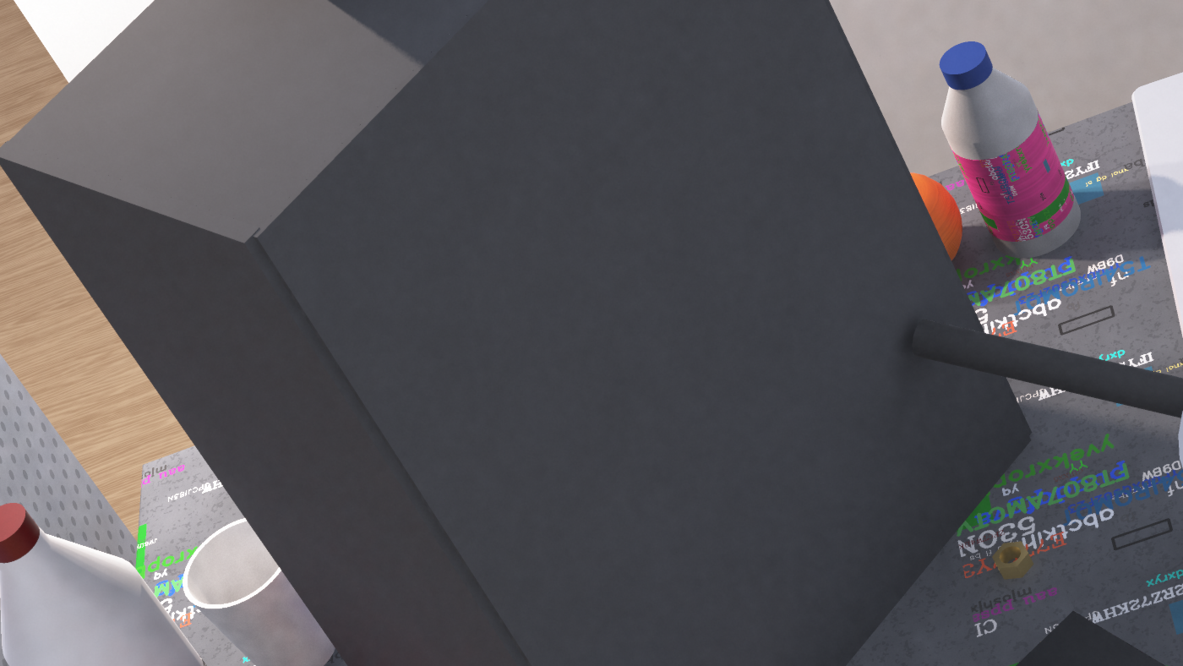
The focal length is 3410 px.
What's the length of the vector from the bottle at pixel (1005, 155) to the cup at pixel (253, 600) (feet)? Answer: It comes to 1.8 ft.
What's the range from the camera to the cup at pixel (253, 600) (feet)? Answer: I'd say 6.9 ft.
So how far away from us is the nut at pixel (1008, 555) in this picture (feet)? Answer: The depth is 6.5 ft.
